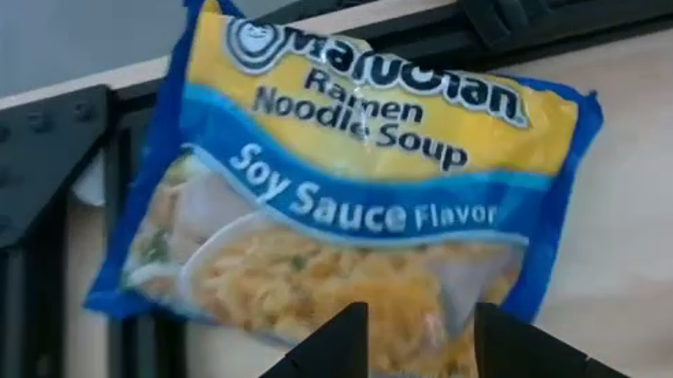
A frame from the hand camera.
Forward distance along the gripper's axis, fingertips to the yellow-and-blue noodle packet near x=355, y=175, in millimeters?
About 47 millimeters, forward only.
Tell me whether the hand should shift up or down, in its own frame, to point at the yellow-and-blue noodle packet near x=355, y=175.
For pointing at the yellow-and-blue noodle packet near x=355, y=175, the required vertical shift in the gripper's own frame is up.
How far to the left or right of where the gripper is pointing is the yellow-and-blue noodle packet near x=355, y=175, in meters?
For the yellow-and-blue noodle packet near x=355, y=175: 0.018 meters to the left.
